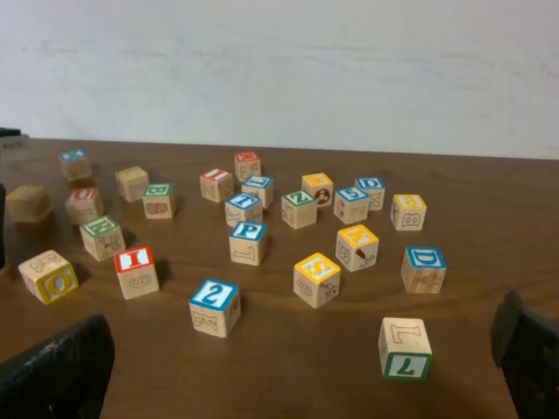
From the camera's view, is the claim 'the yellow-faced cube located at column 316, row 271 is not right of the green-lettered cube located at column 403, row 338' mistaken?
no

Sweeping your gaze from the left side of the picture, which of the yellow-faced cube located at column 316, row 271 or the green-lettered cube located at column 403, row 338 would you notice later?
the green-lettered cube

